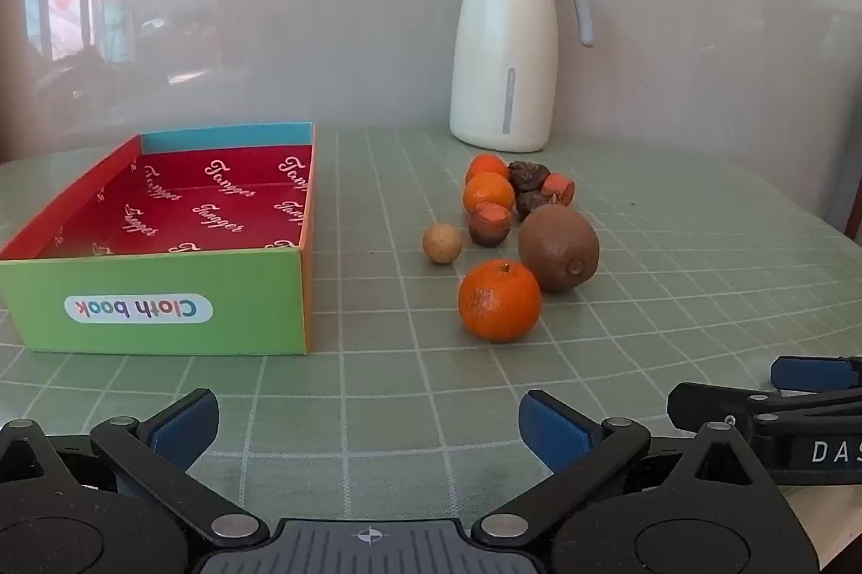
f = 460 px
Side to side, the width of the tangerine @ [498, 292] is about 4 cm.
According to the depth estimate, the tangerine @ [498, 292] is 21 cm from the camera.
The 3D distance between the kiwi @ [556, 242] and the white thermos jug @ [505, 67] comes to 31 cm.
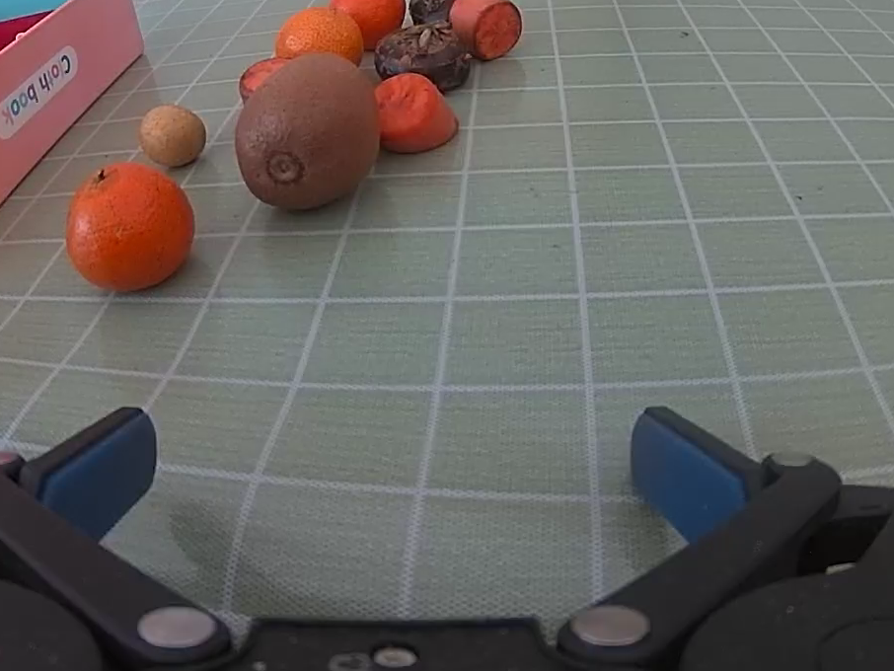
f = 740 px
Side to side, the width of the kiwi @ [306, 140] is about 5 cm.
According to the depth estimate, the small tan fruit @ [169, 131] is 28 cm from the camera.
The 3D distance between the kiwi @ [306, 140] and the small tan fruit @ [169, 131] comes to 8 cm.
